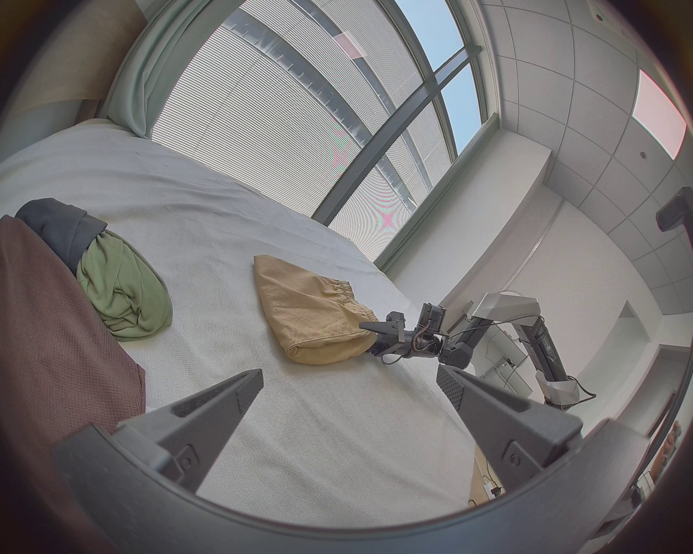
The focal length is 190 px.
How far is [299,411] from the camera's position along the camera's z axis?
0.196 metres

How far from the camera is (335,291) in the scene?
447 mm

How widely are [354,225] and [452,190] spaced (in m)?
1.301

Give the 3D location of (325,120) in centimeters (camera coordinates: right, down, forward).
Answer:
(-13.9, -103.0, 100.1)

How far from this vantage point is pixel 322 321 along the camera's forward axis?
31.9 centimetres

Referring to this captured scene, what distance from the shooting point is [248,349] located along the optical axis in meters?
0.222

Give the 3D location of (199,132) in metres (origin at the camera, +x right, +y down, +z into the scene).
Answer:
(-0.744, -0.740, 0.640)

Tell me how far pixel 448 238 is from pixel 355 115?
1.549 metres

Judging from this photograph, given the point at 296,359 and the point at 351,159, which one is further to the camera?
the point at 351,159

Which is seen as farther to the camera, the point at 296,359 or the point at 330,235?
the point at 330,235

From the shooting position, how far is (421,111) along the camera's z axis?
1.231 m

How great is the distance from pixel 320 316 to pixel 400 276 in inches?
77.36

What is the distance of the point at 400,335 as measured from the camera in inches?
13.34

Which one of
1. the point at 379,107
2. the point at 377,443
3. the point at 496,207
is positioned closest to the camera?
the point at 377,443

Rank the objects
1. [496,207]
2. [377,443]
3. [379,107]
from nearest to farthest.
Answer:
[377,443] < [379,107] < [496,207]

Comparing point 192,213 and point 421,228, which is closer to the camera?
point 192,213

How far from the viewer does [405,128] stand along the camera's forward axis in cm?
122.3

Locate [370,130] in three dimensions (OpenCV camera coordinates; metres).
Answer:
(0.188, -1.156, 1.233)

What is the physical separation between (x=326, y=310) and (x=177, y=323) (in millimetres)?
239

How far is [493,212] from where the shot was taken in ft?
5.439

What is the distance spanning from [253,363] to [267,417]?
2.78 inches

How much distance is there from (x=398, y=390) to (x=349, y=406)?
0.157 meters

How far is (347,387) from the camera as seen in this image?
0.920 feet
